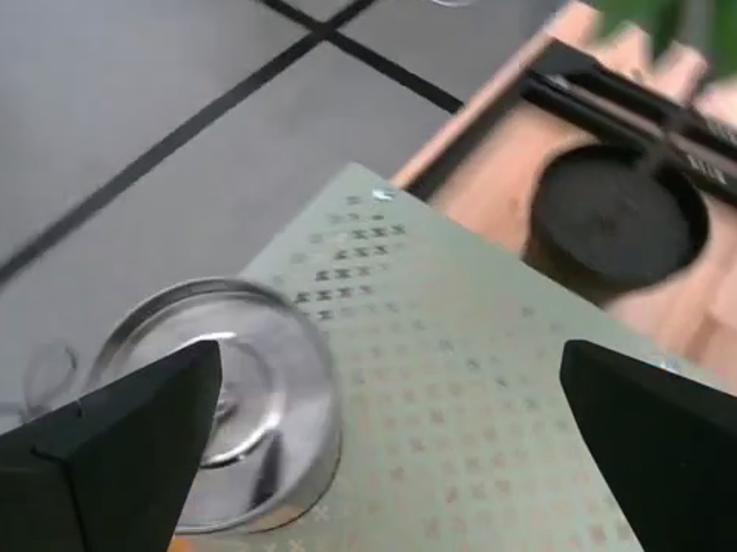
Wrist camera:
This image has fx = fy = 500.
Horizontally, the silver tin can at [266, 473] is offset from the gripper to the left.
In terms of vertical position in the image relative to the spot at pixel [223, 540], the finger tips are further up.
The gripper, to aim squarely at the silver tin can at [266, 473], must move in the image down.
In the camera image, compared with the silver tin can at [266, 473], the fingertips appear higher.
